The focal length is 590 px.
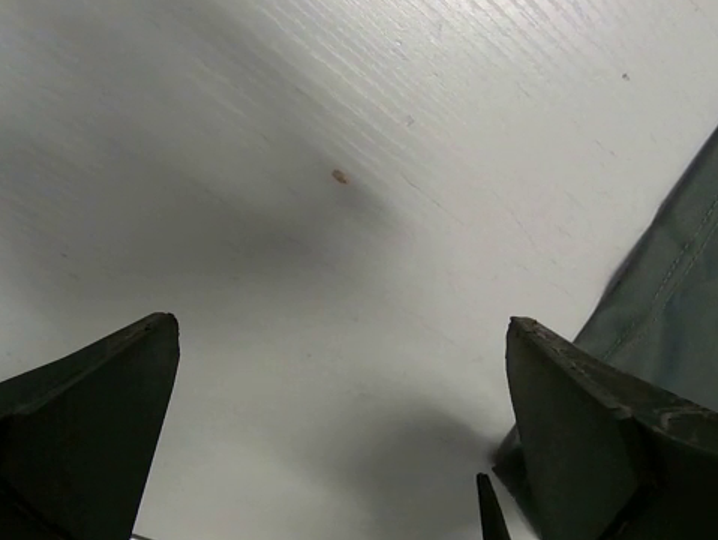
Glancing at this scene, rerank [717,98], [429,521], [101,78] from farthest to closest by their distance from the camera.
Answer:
[429,521] > [717,98] > [101,78]

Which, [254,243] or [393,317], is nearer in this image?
[254,243]

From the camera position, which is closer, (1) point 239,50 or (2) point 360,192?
(1) point 239,50

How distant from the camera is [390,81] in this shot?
186 mm

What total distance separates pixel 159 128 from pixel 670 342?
235 mm

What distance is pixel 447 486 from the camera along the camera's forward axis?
0.304 metres

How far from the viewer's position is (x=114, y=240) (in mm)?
202

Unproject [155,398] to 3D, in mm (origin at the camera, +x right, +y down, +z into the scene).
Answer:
(-47, 29, 135)

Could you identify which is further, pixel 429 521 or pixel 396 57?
pixel 429 521

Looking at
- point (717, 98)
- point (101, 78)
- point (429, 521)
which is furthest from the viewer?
point (429, 521)

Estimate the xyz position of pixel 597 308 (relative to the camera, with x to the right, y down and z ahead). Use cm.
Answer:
(10.3, 1.6, 25.3)

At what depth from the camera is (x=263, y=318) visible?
22.9 centimetres

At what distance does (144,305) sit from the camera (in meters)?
0.218

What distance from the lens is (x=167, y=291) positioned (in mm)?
216

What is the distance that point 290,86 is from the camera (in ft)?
0.598

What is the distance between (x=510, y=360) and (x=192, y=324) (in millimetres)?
129

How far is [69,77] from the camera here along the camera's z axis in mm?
171

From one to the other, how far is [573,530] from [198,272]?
0.504 ft

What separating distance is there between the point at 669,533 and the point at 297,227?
0.159 metres

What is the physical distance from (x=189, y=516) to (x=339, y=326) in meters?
0.133

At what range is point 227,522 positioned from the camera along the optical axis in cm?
29.4

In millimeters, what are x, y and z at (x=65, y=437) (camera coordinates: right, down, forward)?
(-48, 27, 95)
